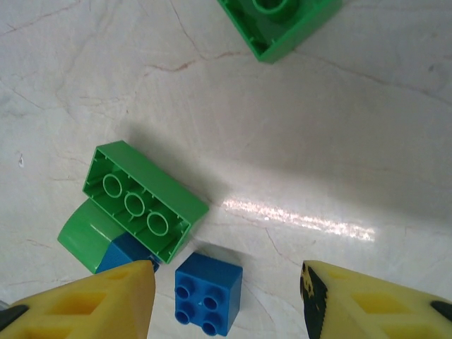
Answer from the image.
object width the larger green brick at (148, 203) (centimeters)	4
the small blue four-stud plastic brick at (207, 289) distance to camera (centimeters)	14
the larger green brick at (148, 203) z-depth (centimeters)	14
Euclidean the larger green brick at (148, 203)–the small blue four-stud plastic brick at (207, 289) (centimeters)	5
